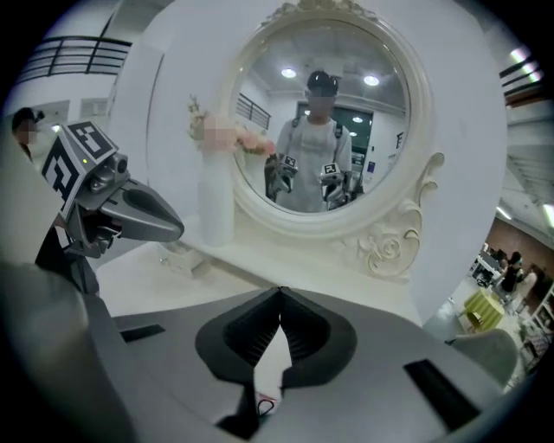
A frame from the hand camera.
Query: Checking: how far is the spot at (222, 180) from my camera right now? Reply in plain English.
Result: 276 millimeters or so.
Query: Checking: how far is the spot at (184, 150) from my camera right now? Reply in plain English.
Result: 442 millimeters or so.
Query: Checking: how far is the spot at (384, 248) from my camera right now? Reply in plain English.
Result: 243 millimeters or so.
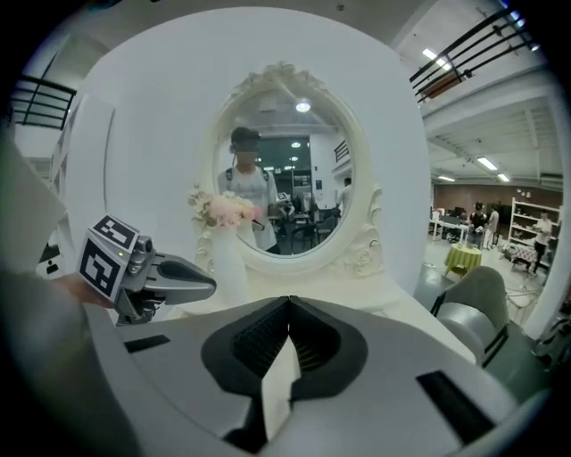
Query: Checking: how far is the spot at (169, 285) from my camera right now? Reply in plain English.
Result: 138 millimeters or so.
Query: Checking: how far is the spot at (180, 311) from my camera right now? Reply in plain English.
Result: 322 millimeters or so.
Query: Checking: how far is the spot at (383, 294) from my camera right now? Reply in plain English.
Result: 353 millimeters or so.
